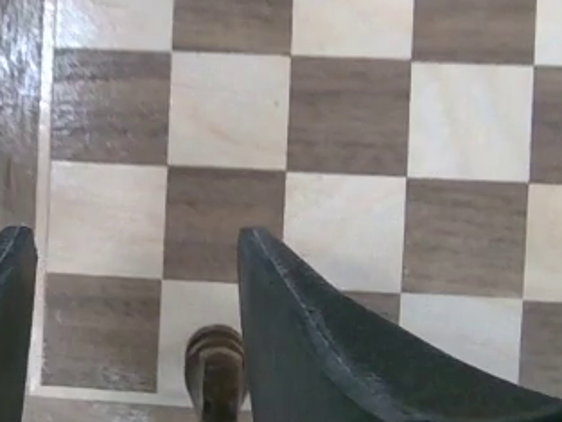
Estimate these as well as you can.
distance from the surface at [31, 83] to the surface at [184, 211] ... 0.052 m
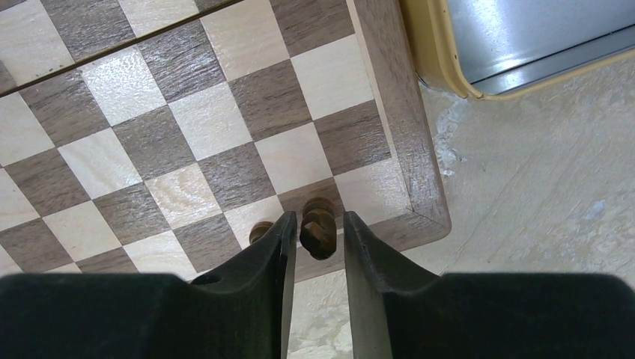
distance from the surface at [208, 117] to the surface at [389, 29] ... 0.091 m
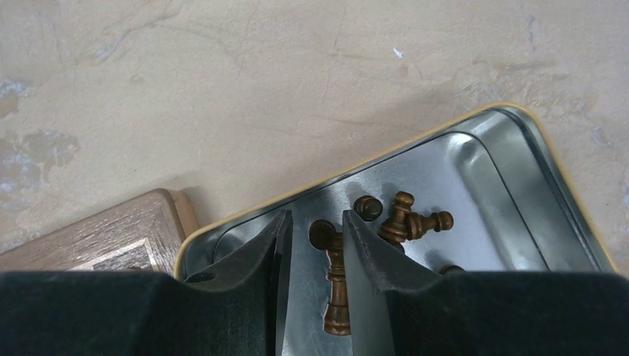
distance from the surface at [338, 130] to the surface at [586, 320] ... 0.180 m
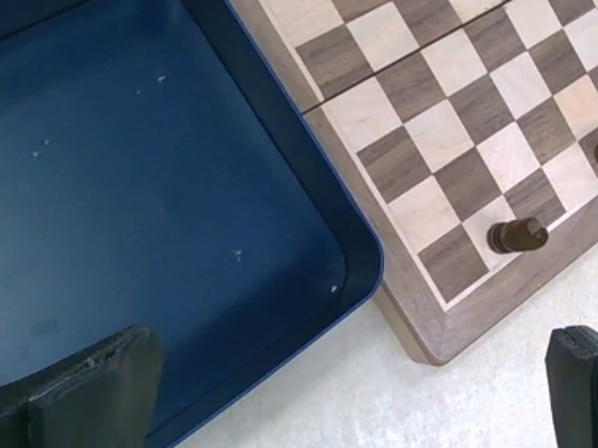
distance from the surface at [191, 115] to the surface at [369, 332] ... 0.141 m
